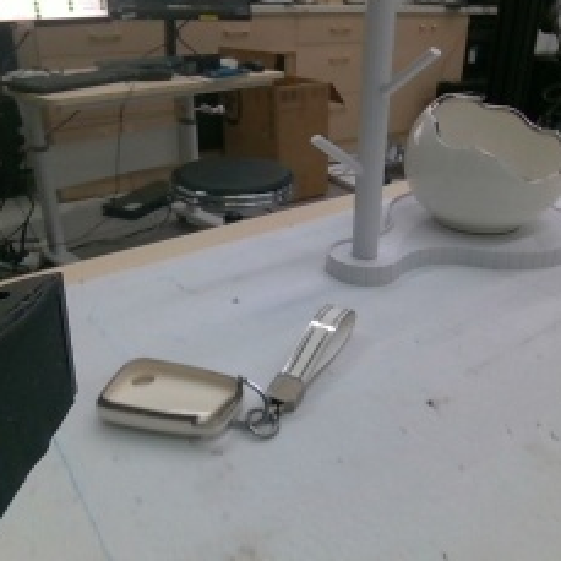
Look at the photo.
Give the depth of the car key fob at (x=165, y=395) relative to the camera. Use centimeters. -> The camera is 26.5cm from the car key fob at (x=165, y=395).
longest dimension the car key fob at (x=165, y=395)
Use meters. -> around 0.069m
